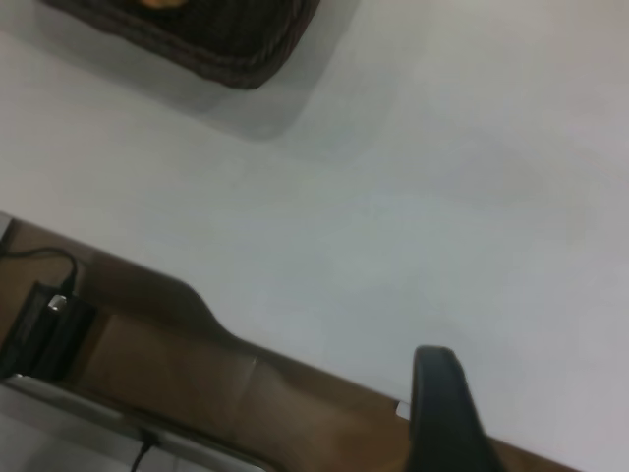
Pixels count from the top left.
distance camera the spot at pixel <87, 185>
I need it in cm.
46.7 centimetres
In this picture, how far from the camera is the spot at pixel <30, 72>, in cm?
48.9 centimetres
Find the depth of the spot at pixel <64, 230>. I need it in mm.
459 millimetres
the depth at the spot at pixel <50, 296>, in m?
1.288 metres
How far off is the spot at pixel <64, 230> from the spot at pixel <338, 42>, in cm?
26.5 centimetres
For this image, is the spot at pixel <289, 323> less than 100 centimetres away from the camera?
yes
